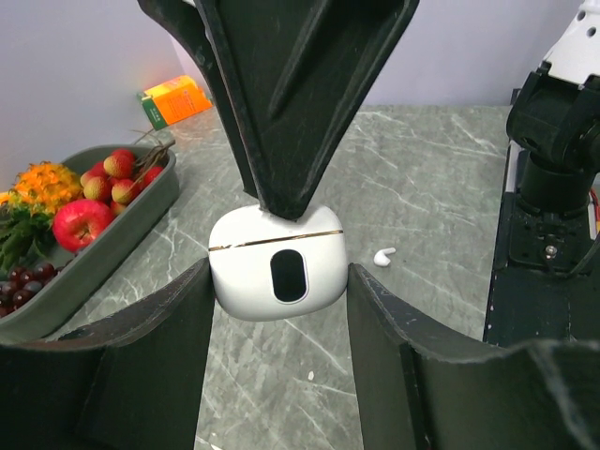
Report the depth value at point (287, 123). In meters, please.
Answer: Point (287, 123) sits about 0.119 m away.
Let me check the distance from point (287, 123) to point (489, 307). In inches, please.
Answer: They're about 12.2 in apart.
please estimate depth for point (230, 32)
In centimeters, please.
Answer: The depth is 10.9 cm.
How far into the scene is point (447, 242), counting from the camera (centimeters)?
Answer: Roughly 41.0 cm.
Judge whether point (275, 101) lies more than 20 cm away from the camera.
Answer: no
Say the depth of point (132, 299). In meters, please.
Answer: The camera is 0.451 m from point (132, 299).
